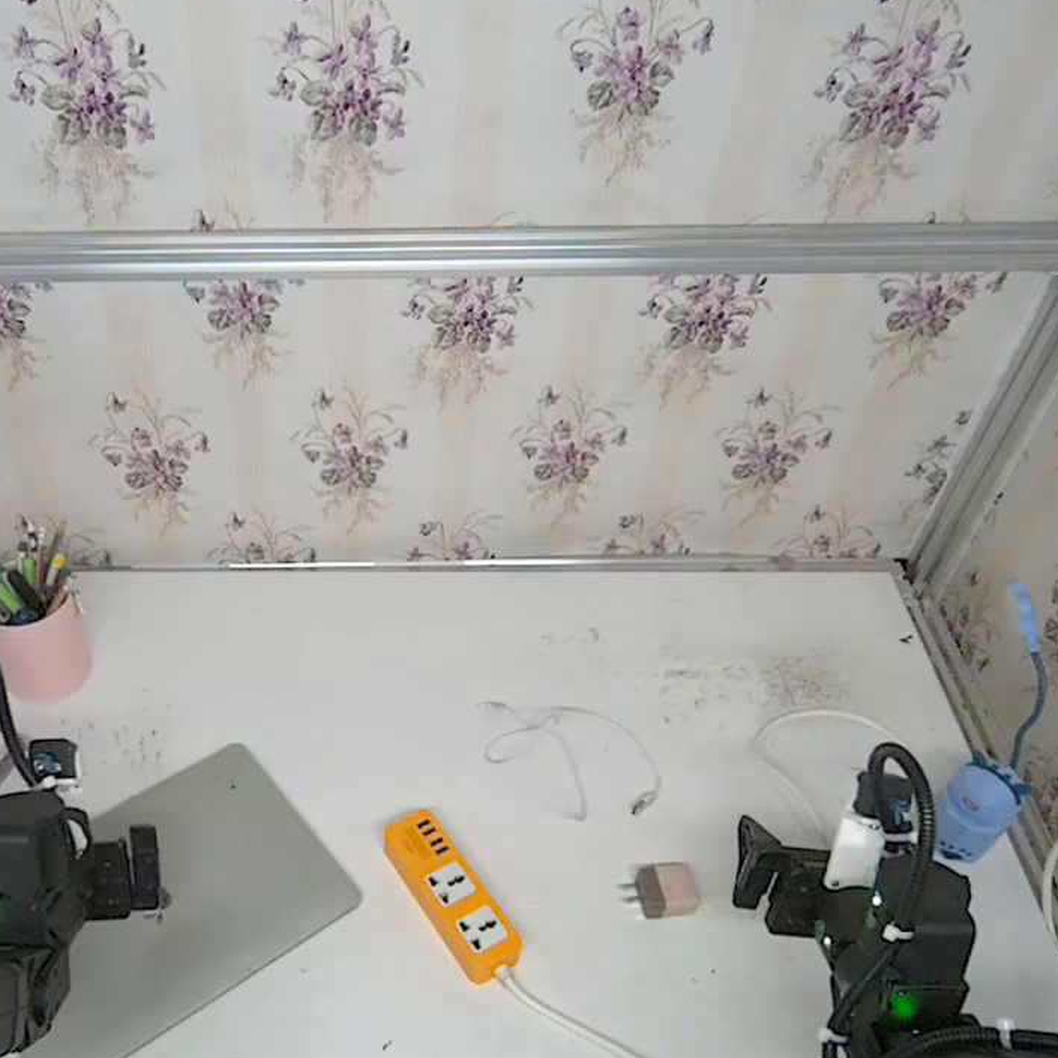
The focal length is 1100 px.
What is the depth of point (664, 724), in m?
1.090
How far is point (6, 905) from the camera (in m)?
0.715
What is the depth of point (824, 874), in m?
0.805
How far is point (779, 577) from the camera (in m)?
1.247
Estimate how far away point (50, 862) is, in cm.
73.8
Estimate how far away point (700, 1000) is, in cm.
90.6
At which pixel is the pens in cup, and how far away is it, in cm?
(38, 580), 104.9 cm
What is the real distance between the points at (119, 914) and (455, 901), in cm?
27.7
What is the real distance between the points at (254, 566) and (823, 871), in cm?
69.3
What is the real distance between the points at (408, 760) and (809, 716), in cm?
40.4
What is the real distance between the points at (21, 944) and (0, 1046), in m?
0.093
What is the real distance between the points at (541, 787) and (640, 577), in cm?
33.7
